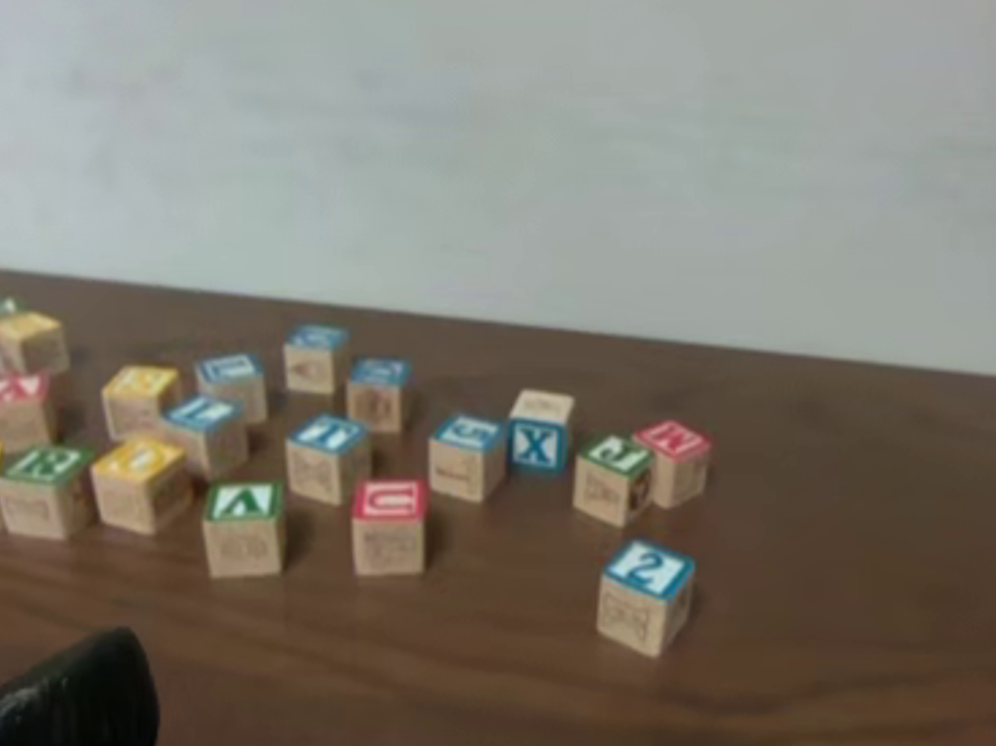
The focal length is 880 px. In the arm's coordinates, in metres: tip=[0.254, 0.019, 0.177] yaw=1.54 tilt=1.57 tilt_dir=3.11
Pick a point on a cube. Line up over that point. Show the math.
Cube: at (647, 581)
Going straight down, the gripper lands: below the picture
Error right in the picture ≈ 0.033 m
Error up in the picture ≈ 0.214 m
Picture right, in the arm's axes = (cos(yaw), sin(yaw)) = (cos(1.54), sin(1.54)) = (0.031, 1.000)
Picture up, in the arm's axes = (-sin(yaw), cos(yaw)) = (-1.000, 0.031)
Move = error right × picture right + error up × picture up = 0.033 × (0.031, 1.000) + 0.214 × (-1.000, 0.031) = (-0.213, 0.040) m
Target = tip + move = (0.254, 0.019) + (-0.213, 0.040) = (0.041, 0.059) m
Distance to move = √((-0.213)² + 0.040²) = 0.217 m
Lined up before moving (within 0.02 m)? 0.217 ≥ 0.02, so no
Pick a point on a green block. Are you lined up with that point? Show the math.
Green block: at (242, 503)
Going straight down, the gripper lands: below the picture
Error right in the picture ≈ -0.140 m
Error up in the picture ≈ 0.249 m
Picture right, in the arm's axes = (cos(yaw), sin(yaw)) = (cos(1.54), sin(1.54)) = (0.031, 1.000)
Picture up, in the arm's axes = (-sin(yaw), cos(yaw)) = (-1.000, 0.031)
Move = error right × picture right + error up × picture up = -0.140 × (0.031, 1.000) + 0.249 × (-1.000, 0.031) = (-0.253, -0.132) m
Target = tip + move = (0.254, 0.019) + (-0.253, -0.132) = (0.001, -0.113) m
Distance to move = √((-0.253)² + (-0.132)²) = 0.285 m
Lined up (within 0.02 m)? 0.285 ≥ 0.02, so no
